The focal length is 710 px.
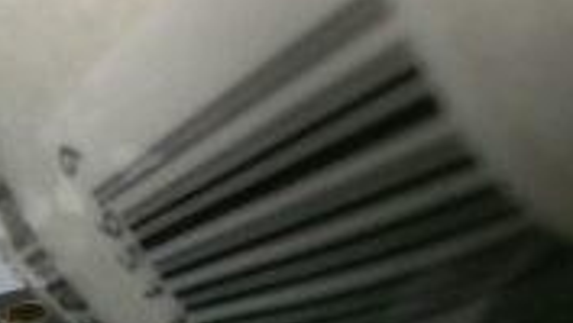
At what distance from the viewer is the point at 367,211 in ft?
0.139

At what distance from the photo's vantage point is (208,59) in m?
0.039

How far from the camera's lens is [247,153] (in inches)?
1.64

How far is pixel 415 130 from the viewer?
0.127 feet

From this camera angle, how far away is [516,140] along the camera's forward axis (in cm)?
3.8

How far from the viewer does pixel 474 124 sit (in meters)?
0.038

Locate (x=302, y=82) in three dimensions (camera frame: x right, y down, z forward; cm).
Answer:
(0.1, -0.4, 3.9)

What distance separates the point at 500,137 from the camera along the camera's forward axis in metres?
0.038

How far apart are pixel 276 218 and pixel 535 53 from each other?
0.69 inches

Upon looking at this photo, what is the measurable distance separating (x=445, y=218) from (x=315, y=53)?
0.012 meters

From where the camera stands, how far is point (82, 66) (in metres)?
0.042

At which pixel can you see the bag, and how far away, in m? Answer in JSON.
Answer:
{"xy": [280, 20], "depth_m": 0.037}

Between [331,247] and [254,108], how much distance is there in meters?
0.010

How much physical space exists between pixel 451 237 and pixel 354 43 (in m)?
0.013

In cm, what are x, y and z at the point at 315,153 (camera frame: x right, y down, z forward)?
(0.2, 0.0, 4.1)
